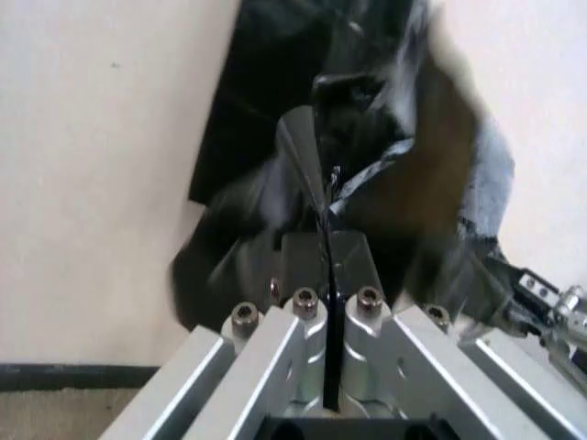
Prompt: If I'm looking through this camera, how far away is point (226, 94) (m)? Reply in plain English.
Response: Measured from the camera, point (226, 94) is 0.346m away.

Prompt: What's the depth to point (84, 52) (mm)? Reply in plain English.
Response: Point (84, 52) has a depth from the camera of 324mm.

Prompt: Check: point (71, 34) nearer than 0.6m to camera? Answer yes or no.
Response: yes

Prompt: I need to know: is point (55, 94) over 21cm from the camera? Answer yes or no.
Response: yes

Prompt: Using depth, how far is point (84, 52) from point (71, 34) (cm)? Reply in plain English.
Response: Taking depth into account, point (84, 52) and point (71, 34) are 1.6cm apart.

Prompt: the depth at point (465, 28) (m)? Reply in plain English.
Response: Point (465, 28) sits 0.445m from the camera.

